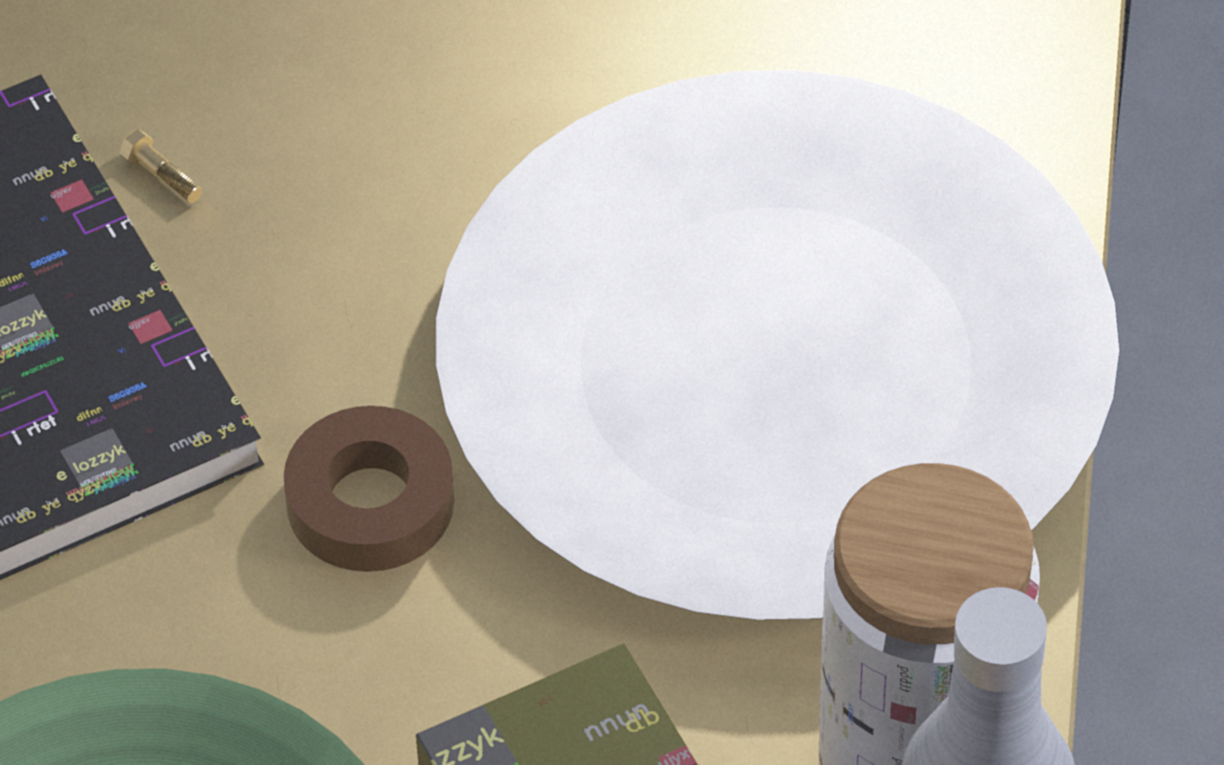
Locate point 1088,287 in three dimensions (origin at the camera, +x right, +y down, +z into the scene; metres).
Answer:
(0.189, -0.038, 1.996)

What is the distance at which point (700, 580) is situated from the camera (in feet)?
6.303

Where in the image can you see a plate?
(766, 329)

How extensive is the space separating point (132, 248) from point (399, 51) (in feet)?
0.515

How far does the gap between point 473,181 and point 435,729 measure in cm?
28.4

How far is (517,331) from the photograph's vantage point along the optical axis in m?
1.999

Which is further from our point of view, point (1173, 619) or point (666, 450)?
point (1173, 619)

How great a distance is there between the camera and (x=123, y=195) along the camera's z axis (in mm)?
2058

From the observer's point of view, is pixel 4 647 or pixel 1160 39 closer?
pixel 4 647

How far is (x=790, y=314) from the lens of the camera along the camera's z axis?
6.600 ft

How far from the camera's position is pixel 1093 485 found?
2919 millimetres

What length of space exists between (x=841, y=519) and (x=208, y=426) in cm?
30.8

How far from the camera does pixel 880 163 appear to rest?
2.046 m

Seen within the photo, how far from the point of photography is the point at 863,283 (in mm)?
2020

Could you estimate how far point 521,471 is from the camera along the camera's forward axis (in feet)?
6.404

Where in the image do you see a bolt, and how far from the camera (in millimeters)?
(158,164), 2054 millimeters

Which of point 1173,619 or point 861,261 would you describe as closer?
point 861,261

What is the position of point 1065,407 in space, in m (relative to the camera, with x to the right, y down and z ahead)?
(0.177, 0.010, 1.966)

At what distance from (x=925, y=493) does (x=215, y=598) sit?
313 millimetres
